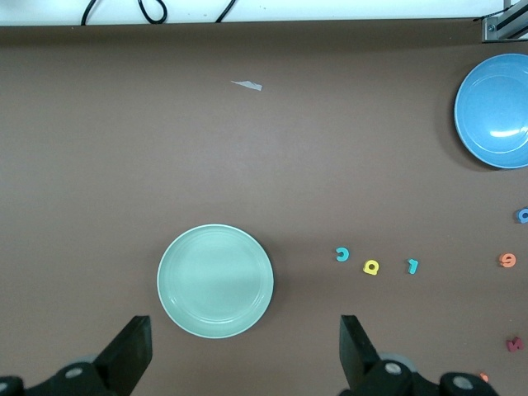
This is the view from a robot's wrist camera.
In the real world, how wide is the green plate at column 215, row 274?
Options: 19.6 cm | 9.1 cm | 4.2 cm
19.6 cm
